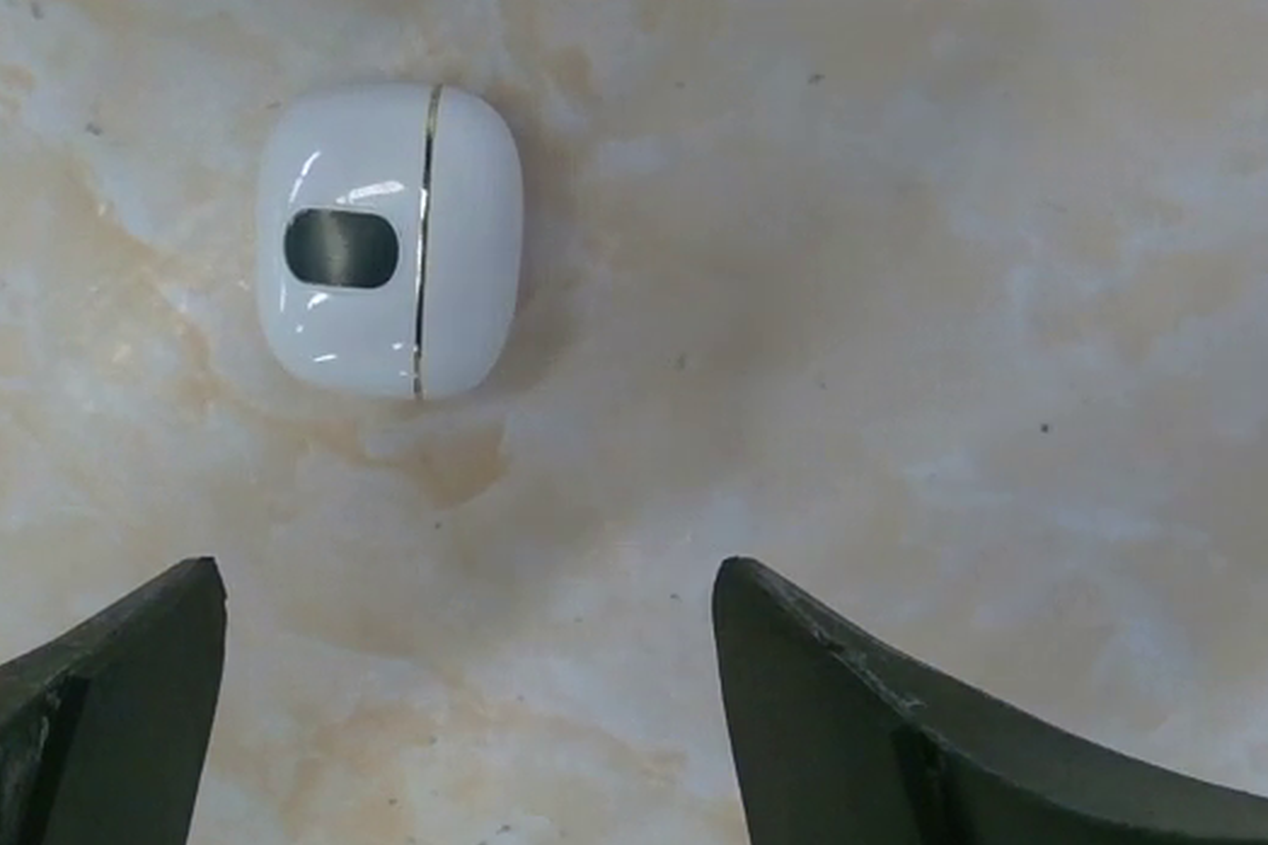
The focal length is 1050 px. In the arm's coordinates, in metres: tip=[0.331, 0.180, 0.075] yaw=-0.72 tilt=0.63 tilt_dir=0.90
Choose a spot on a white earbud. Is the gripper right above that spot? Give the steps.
White earbud: pixel (393, 180)
Spot straight below the gripper: (483, 470)
Gap right in the picture ≈ -0.013 m
Gap up in the picture ≈ 0.055 m
Picture right, in the arm's axes = (cos(yaw), sin(yaw)) = (cos(-0.72), sin(-0.72)) = (0.752, -0.659)
Picture up, in the arm's axes = (-sin(yaw), cos(yaw)) = (0.659, 0.752)
Move = gap right * picture right + gap up * picture up = -0.013 * (0.752, -0.659) + 0.055 * (0.659, 0.752) = (0.026, 0.050) m
Target = tip + move = (0.331, 0.180) + (0.026, 0.050) = (0.357, 0.230) m
Length of the move = sqrt(0.026^2 + 0.050^2) = 0.056 m
Lined up (within 0.02 m)? 0.056 >= 0.02, so no
